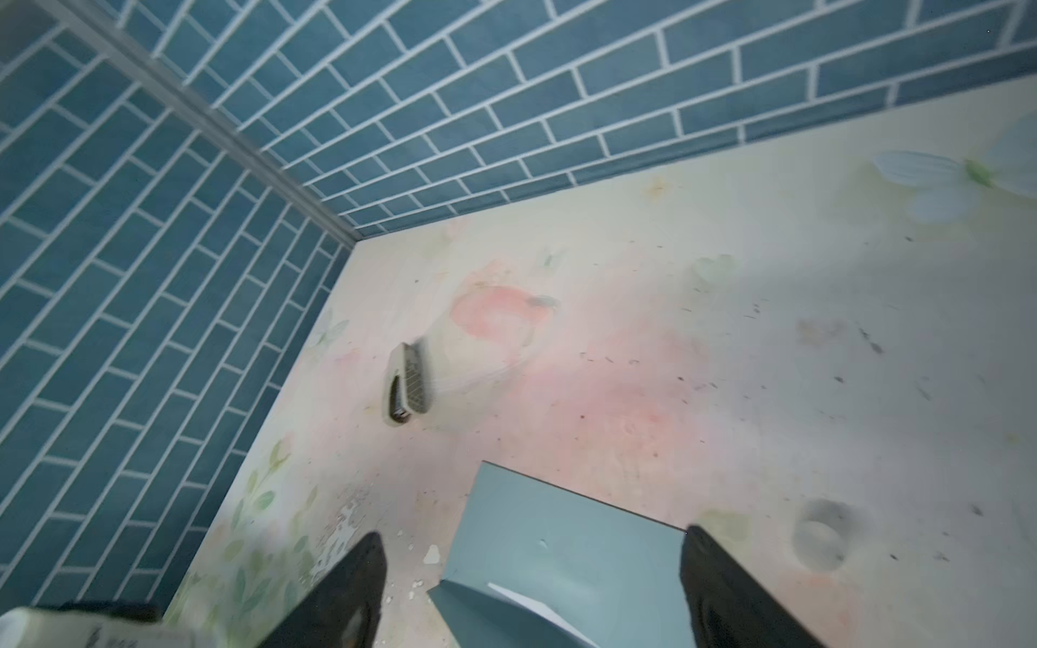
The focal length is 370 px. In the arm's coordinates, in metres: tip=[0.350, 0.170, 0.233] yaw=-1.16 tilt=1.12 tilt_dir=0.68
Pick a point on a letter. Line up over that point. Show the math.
Letter: at (519, 600)
Where the gripper would land: (678, 576)
Error right in the image ≈ -0.131 m
Error up in the image ≈ -0.013 m
Image right, in the arm's axes = (cos(yaw), sin(yaw)) = (cos(-1.16), sin(-1.16)) = (0.399, -0.917)
Image up, in the arm's axes = (-sin(yaw), cos(yaw)) = (0.917, 0.399)
Move = error right × image right + error up × image up = -0.131 × (0.399, -0.917) + (-0.013) × (0.917, 0.399) = (-0.064, 0.115) m
New position = tip + move = (0.350, 0.170) + (-0.064, 0.115) = (0.286, 0.285) m
Distance to move = √((-0.064)² + 0.115²) = 0.132 m
Lined up before moving (within 0.02 m)? 0.132 ≥ 0.02, so no
